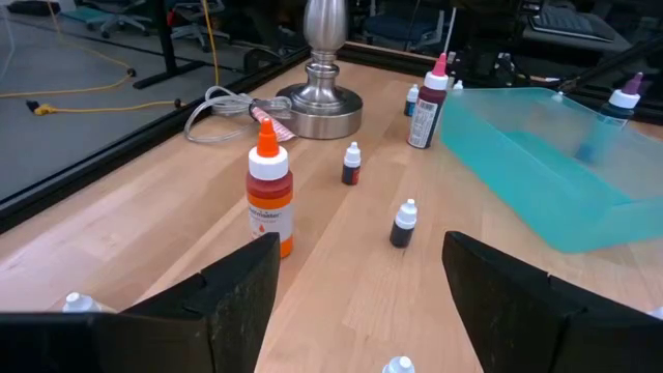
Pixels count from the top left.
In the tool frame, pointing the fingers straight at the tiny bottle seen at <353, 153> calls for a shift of 1 cm right and 3 cm down.
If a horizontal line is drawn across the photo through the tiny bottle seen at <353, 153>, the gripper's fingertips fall below it.
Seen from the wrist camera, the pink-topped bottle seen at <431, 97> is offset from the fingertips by 11 cm right.
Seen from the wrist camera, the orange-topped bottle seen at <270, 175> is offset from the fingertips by 5 cm left.
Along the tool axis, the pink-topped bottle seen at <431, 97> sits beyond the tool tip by 33 cm.
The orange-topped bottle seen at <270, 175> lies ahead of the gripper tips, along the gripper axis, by 13 cm.
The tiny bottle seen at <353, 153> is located 26 cm from the end effector's fingertips.
